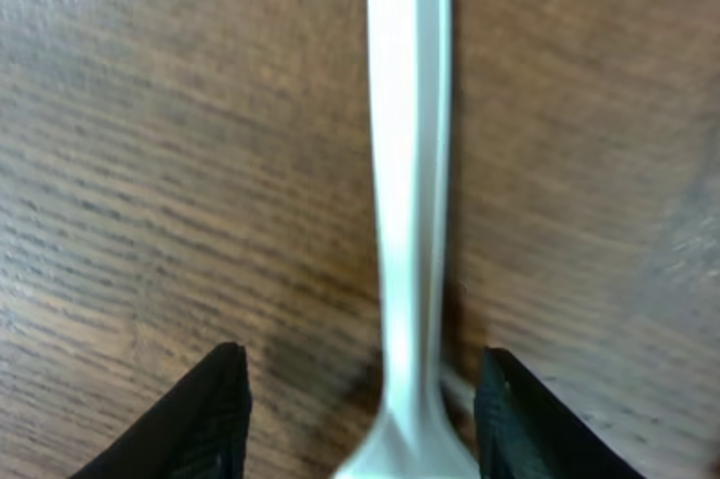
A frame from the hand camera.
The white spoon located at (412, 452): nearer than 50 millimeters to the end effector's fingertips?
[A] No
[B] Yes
[B] Yes
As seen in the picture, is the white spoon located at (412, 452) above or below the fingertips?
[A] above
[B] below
[B] below
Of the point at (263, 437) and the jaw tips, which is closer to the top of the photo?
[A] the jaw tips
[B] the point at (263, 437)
[A] the jaw tips
